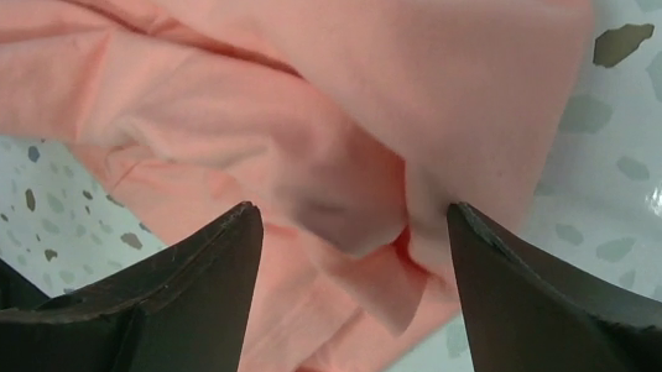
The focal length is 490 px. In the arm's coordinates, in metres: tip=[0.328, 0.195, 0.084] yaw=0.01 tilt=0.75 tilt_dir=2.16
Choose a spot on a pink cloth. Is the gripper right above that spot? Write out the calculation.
Pink cloth: pixel (332, 37)
Going straight down, the gripper lands at: (382, 190)
Error right in the picture ≈ -0.011 m
Error up in the picture ≈ 0.052 m
Picture right, in the arm's axes = (cos(yaw), sin(yaw)) = (cos(0.01), sin(0.01)) = (1.000, 0.010)
Picture up, in the arm's axes = (-sin(yaw), cos(yaw)) = (-0.010, 1.000)
Move = error right × picture right + error up × picture up = -0.011 × (1.000, 0.010) + 0.052 × (-0.010, 1.000) = (-0.012, 0.052) m
Target = tip + move = (0.328, 0.195) + (-0.012, 0.052) = (0.316, 0.247) m
Length of the move = √((-0.012)² + 0.052²) = 0.053 m
Lined up (within 0.02 m)? 0.053 ≥ 0.02, so no
